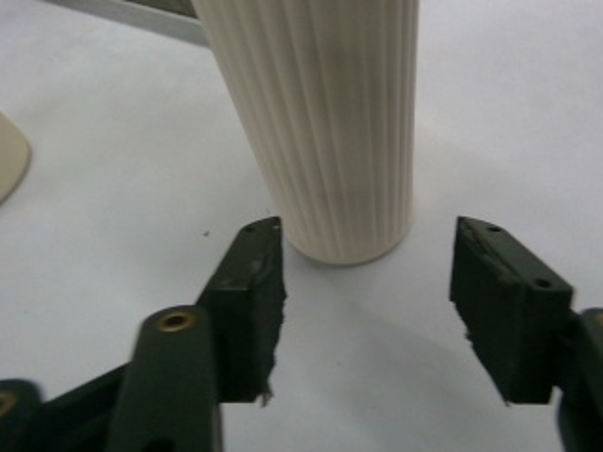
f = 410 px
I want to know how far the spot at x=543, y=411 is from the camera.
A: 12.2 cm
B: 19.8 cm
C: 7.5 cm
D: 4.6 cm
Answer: A
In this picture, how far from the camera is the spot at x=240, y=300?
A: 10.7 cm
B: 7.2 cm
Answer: B
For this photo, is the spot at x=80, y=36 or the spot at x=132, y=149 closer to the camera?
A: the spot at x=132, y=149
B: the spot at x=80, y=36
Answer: A
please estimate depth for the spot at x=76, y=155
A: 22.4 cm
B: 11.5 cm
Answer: A
